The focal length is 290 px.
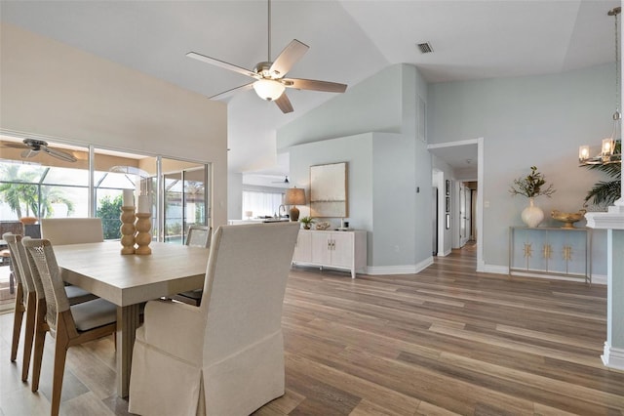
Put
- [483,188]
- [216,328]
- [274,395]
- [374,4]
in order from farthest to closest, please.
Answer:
[483,188]
[374,4]
[274,395]
[216,328]

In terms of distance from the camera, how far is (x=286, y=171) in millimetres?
10172

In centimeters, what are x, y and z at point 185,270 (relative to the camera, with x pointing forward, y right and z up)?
(155, -67, -33)

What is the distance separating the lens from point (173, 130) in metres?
4.58

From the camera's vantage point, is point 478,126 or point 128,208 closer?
point 128,208

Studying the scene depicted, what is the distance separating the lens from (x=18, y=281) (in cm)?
217

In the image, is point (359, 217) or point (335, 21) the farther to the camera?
point (359, 217)

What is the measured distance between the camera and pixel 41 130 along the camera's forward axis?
10.7ft

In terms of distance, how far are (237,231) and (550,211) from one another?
5269mm

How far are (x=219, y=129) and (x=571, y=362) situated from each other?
211 inches

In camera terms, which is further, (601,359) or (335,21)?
(335,21)

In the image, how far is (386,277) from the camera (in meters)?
4.62

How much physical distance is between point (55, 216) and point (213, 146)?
7.92ft

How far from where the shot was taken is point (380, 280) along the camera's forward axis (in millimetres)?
4434

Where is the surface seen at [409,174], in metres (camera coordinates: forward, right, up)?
(5.03, 1.66, 0.58)

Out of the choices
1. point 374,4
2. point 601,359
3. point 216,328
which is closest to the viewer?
point 216,328

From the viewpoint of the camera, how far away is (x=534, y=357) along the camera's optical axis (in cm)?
211

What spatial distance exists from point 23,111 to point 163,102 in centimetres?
162

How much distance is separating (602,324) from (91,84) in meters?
6.07

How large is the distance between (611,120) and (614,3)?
1914 mm

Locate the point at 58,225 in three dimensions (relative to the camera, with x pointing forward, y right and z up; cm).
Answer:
(271, -235, -16)

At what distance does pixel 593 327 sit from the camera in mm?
2652

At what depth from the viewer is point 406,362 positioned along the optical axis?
205 cm
